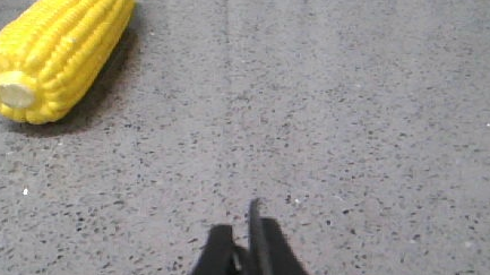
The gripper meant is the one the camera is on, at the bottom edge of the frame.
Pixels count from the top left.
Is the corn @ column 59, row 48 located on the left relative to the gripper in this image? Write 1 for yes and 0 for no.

1

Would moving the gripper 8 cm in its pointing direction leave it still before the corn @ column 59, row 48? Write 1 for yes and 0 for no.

1

